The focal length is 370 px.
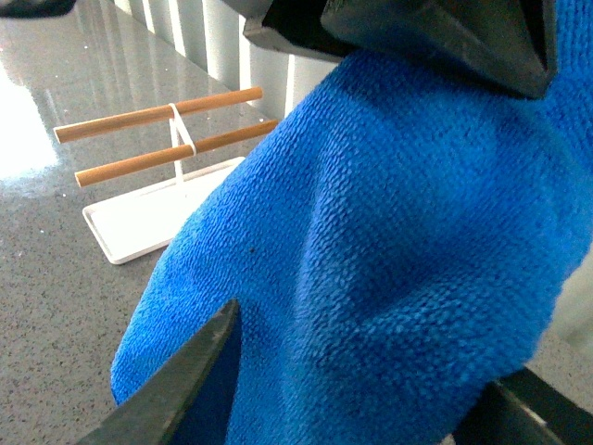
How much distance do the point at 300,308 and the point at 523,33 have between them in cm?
7.5

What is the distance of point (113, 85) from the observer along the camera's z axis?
745mm

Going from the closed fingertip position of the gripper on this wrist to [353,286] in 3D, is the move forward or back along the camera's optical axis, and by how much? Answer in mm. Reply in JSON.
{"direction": "back", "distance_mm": 23}

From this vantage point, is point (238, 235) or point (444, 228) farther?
point (238, 235)

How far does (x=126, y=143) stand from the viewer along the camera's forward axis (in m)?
0.59

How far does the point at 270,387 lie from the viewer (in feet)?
0.32

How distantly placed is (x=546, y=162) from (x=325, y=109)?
0.160 ft

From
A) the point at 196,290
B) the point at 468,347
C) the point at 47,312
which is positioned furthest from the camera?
the point at 47,312

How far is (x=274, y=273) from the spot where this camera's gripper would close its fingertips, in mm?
17

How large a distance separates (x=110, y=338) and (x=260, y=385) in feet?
0.98

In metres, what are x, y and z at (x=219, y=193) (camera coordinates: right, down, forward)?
(-0.024, -0.011, 0.115)

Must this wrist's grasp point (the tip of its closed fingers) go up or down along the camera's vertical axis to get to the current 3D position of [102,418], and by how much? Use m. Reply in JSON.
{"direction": "down", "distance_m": 0.132}

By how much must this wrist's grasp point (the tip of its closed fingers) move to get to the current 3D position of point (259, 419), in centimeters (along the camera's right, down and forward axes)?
(-1.8, 3.1, 0.1)

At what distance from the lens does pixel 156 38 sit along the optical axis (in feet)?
3.21

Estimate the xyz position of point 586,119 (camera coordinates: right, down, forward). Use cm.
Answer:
(6.2, -2.3, 7.8)

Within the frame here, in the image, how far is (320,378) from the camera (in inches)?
3.13

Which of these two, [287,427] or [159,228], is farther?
[159,228]

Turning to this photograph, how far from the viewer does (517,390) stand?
6.4cm

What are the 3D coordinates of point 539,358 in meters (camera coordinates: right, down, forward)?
(0.254, 0.137, 0.380)

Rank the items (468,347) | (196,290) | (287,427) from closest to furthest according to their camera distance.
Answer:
(468,347), (287,427), (196,290)

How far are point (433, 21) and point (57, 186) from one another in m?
0.56

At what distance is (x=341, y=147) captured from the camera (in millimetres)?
83

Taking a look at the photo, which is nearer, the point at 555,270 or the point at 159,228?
the point at 555,270

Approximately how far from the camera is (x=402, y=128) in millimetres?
77

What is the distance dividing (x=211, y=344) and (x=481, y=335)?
0.05 meters

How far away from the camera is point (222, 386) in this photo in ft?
0.26

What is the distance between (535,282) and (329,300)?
0.130 feet
